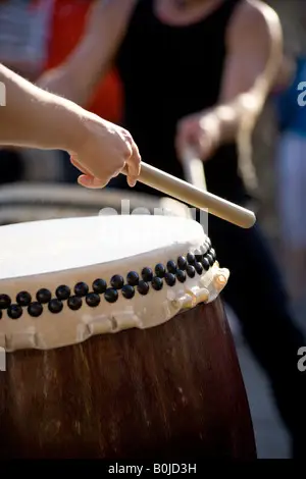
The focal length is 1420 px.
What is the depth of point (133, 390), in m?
2.118
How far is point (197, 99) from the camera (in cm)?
306.1
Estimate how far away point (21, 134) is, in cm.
201.8
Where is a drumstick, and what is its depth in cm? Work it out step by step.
Pixel: (195, 196)
Endpoints: (124, 169), (254, 222)
Size in the image = sqrt((254 - 124)^2 + (222 - 169)^2) = 140 px
Actual size ≈ 22.0 cm
Distance = focal length * actual size / size in the image = 1420 * 22.0 / 140 = 223.1 cm
